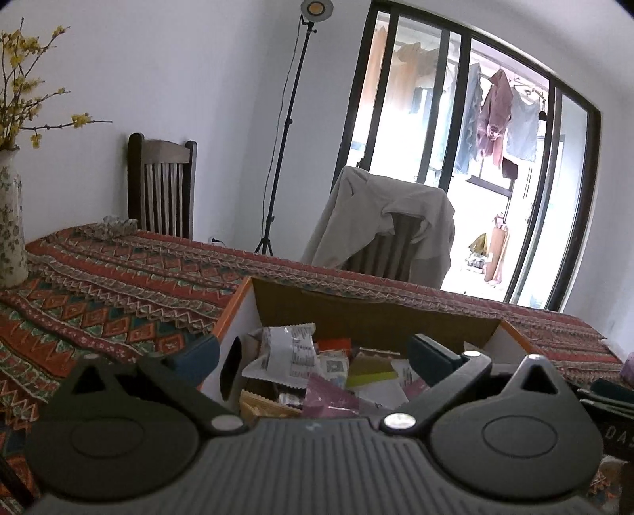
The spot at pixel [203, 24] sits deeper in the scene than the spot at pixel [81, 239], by 281 millimeters.
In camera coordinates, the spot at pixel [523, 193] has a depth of 3113 millimeters.
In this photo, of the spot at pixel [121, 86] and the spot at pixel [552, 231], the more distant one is the spot at pixel [552, 231].
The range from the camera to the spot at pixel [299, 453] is 49 millimeters.
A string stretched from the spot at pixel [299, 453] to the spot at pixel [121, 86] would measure 826 millimeters.
